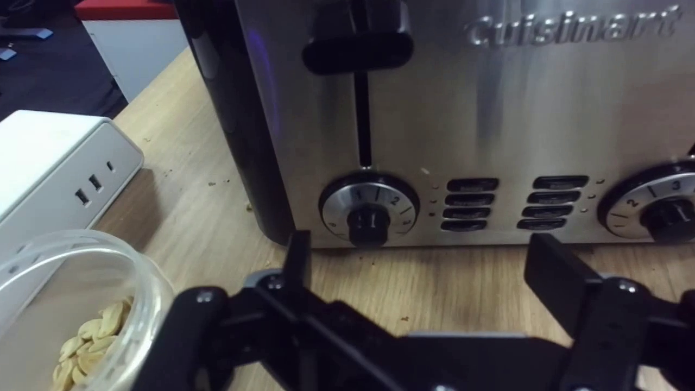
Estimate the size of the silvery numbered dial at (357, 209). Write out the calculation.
Actual size: about 4.8 cm
Edges: (319, 209), (418, 209)
Apparent size = 418 - 319 = 99 px
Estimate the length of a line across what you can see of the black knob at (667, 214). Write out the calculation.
Actual size: about 2.1 cm
Edges: (667, 199), (667, 243)
Apparent size = 243 - 199 = 44 px
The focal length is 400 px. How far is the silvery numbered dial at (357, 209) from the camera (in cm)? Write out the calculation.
Depth = focal length * actual size / apparent size = 400 * 4.8 / 99 = 19.4 cm
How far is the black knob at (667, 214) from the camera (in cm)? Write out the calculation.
Depth = focal length * actual size / apparent size = 400 * 2.1 / 44 = 19.1 cm
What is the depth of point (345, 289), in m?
0.225
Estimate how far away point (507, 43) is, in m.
0.137
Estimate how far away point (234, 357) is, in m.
0.113
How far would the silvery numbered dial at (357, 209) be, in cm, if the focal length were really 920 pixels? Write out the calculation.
Depth = focal length * actual size / apparent size = 920 * 4.8 / 99 = 44.6 cm
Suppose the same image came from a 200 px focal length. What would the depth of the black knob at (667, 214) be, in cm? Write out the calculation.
Depth = focal length * actual size / apparent size = 200 * 2.1 / 44 = 9.5 cm
